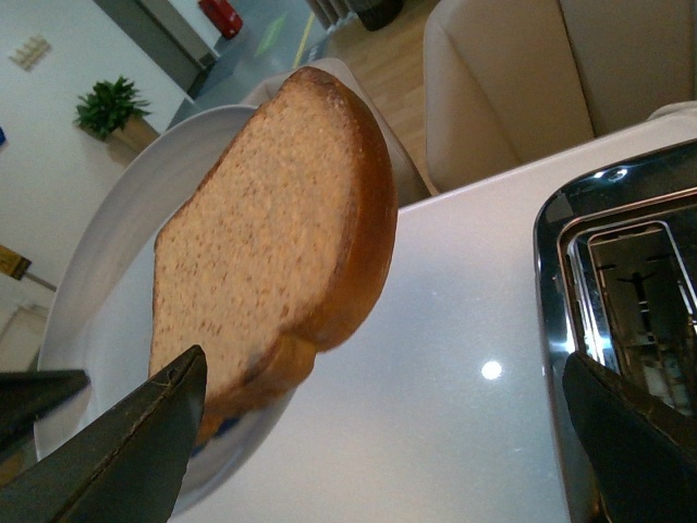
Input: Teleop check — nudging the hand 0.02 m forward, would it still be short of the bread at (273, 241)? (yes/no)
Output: Yes
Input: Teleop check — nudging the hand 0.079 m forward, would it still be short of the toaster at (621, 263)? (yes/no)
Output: Yes
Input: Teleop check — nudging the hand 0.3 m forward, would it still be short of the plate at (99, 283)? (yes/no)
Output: No
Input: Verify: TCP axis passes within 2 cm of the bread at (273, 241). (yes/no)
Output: No
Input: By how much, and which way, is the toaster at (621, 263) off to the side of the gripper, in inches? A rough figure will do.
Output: Right by 6 in
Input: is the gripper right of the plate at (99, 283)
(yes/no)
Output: Yes
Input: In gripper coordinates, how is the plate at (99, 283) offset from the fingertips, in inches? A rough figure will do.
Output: Left by 6 in, down by 3 in, forward by 6 in
